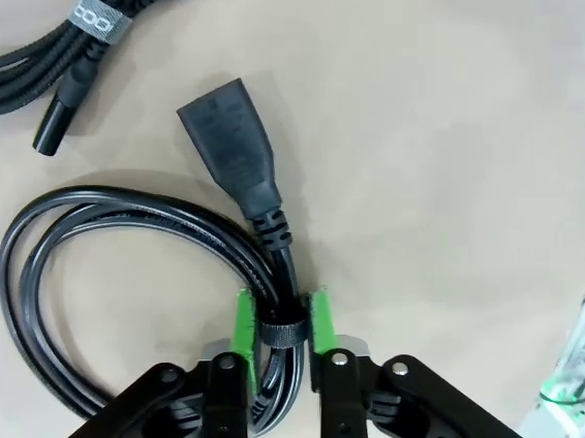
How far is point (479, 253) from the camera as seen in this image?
0.16 meters

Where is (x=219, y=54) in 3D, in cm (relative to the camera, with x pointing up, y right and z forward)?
(5.7, -2.5, 11.9)

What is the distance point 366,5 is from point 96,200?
0.12m

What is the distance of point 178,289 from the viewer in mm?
154

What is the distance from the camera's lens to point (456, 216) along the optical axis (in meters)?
0.15

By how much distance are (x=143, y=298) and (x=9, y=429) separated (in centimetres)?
19.6

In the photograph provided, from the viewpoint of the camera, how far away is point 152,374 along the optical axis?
0.10m

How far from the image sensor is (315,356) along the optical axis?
0.360 ft

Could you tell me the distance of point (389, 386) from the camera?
0.316 ft

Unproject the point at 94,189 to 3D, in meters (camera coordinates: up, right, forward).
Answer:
(0.011, -0.073, 0.126)

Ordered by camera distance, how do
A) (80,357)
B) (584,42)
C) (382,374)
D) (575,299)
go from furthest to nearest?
(575,299), (80,357), (584,42), (382,374)

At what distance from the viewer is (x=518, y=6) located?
0.12 meters

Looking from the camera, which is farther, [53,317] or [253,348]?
[53,317]

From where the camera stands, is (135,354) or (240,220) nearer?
(240,220)

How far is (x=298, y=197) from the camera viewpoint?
0.14 meters

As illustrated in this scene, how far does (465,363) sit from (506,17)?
182 millimetres

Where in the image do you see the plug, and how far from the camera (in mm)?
(229, 143), 117 mm

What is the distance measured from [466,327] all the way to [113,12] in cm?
21.1
